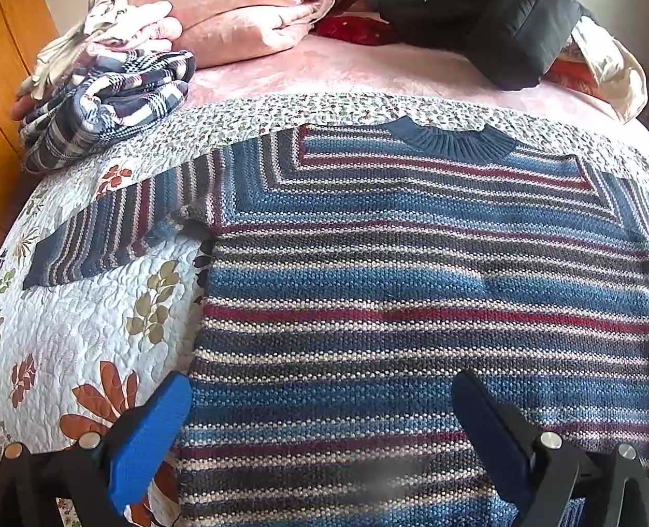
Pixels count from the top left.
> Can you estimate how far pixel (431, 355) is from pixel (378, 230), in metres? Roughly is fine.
0.13
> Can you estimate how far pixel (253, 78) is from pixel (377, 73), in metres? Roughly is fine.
0.26
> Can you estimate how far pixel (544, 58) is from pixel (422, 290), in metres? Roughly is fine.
0.54
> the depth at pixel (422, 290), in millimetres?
265
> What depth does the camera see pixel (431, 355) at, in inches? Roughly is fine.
9
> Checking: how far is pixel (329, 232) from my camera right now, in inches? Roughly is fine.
12
